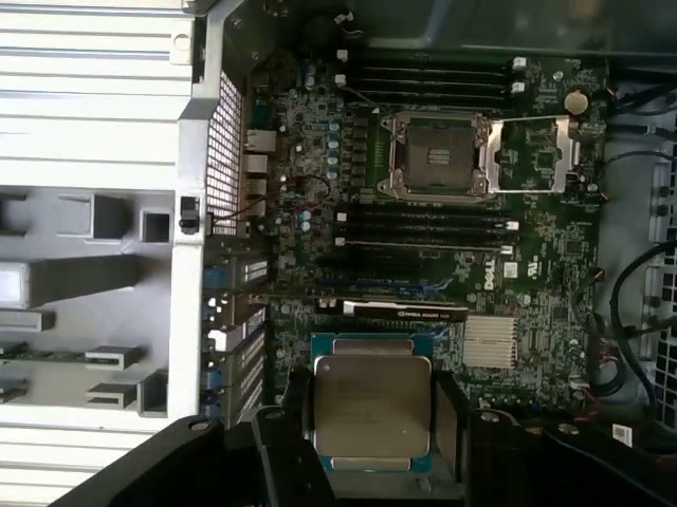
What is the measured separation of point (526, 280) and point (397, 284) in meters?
0.114

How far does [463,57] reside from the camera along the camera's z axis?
0.357 m

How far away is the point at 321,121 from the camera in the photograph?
36.3cm

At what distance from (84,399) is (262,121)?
311 millimetres

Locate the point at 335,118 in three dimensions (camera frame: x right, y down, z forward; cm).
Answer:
(-0.3, -12.1, 36.2)

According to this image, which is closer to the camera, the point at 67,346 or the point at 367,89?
the point at 367,89

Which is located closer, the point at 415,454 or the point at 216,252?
the point at 415,454

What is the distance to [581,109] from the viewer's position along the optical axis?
35.2 cm

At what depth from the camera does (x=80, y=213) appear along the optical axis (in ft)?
1.273

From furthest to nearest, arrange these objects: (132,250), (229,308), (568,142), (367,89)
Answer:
(132,250) > (367,89) > (568,142) > (229,308)

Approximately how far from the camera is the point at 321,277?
36.9 centimetres

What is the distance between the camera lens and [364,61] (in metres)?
0.357

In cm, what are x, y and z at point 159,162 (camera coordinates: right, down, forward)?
(-16.9, -9.1, 39.0)

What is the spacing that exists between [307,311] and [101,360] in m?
0.191

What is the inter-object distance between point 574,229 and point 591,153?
67mm

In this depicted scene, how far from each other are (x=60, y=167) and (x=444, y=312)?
1.232ft

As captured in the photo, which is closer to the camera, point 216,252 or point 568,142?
point 216,252

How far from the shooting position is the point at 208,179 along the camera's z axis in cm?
26.4

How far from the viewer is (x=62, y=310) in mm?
393

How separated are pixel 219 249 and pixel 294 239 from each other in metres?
0.095

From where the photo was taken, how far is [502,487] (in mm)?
80

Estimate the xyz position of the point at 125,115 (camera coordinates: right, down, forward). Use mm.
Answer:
(-201, -135, 390)

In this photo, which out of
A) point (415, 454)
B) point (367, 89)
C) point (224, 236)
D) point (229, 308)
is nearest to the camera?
point (415, 454)
